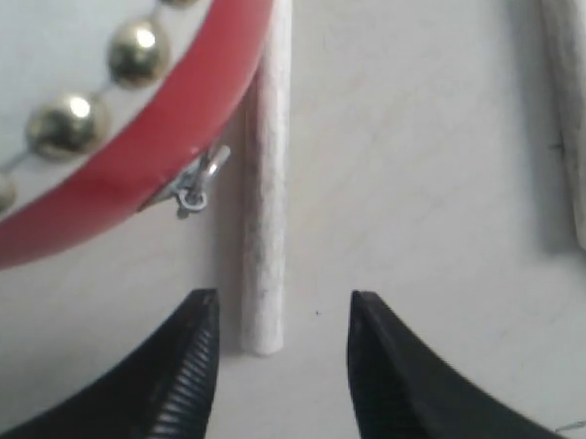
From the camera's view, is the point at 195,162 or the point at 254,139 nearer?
the point at 195,162

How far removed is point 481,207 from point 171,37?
13.7cm

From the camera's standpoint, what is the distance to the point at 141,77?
6.4 centimetres

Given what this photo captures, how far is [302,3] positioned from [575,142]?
0.11 meters

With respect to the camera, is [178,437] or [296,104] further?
[296,104]

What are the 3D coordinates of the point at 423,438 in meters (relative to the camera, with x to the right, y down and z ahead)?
(0.017, 0.029, 0.067)

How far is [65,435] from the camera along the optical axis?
0.06m

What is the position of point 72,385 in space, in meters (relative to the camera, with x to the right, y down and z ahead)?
(-0.072, 0.054, 0.163)

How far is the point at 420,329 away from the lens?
0.578 feet

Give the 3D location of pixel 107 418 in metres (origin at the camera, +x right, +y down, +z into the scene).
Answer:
(-0.025, 0.026, 0.066)

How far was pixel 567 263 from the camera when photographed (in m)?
0.18

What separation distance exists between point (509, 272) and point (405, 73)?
0.262 feet

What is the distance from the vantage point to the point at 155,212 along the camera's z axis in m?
0.16

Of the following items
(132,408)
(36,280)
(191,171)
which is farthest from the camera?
(36,280)

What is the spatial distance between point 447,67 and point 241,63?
98 millimetres

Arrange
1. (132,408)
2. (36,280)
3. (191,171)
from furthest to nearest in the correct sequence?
(36,280) → (191,171) → (132,408)

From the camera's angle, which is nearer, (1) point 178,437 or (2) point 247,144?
(1) point 178,437

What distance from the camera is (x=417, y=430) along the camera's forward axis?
0.230 ft

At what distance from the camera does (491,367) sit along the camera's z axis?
0.594 ft

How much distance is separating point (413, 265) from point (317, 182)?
45mm

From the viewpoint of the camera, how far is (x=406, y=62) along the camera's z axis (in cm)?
16.5

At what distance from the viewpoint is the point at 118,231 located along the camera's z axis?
0.16 metres
